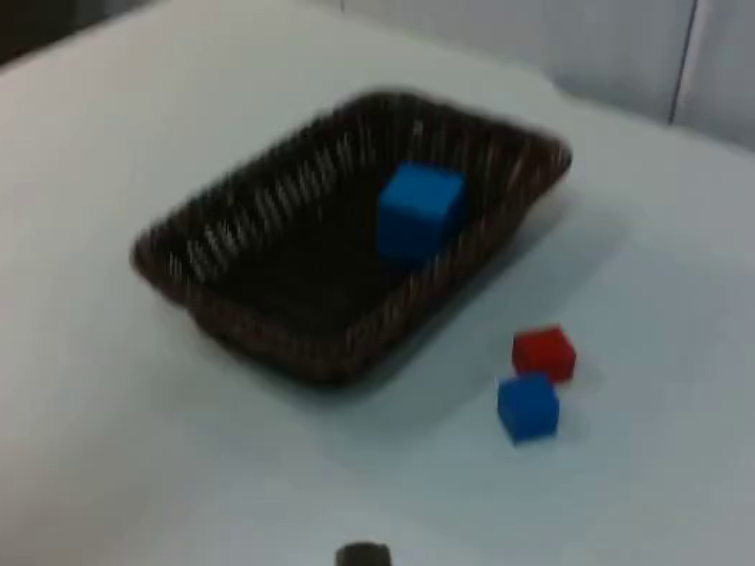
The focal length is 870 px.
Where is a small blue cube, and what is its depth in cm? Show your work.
Position in the image: (421, 206)
Edges: (410, 266), (428, 166)
Apparent span = √((428 - 410)² + (266 - 166)²) = 102 px
Actual span ≈ 7.4 cm
Depth = focal length × actual span / apparent span = 870 × 7.4 / 102 = 63.1 cm
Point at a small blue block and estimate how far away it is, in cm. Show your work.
Position in the image: (528, 403)
Edges: (521, 376), (535, 437)
Apparent span = √((535 - 521)² + (437 - 376)²) = 63 px
Actual span ≈ 3.8 cm
Depth = focal length × actual span / apparent span = 870 × 3.8 / 63 = 52.5 cm
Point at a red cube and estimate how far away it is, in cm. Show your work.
Position in the image: (544, 350)
Edges: (512, 354), (575, 354)
Apparent span = 575 - 512 = 63 px
Actual span ≈ 3.8 cm
Depth = focal length × actual span / apparent span = 870 × 3.8 / 63 = 52.5 cm
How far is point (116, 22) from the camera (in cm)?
104.9
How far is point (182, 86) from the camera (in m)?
0.912
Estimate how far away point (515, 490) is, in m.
0.500
